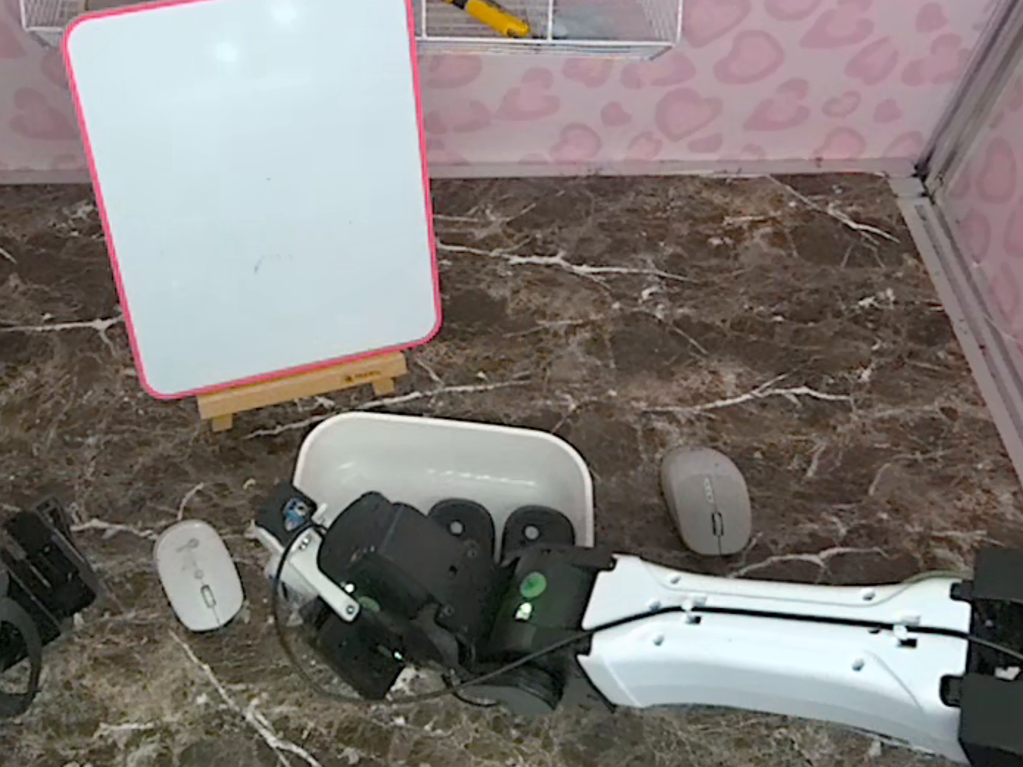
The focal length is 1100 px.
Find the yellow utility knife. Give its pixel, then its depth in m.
(483, 9), 0.994 m
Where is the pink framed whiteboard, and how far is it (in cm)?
(249, 231), 95.3 cm
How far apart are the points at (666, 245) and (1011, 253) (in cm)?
36.2
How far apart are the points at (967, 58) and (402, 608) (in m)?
0.91
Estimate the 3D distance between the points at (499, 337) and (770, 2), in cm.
43.6
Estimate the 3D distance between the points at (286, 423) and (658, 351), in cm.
37.0
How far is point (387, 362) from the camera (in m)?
1.00
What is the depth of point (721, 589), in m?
0.54
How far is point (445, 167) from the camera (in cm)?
126.9
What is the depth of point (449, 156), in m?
1.26
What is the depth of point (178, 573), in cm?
90.9
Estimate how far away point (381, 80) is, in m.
0.92
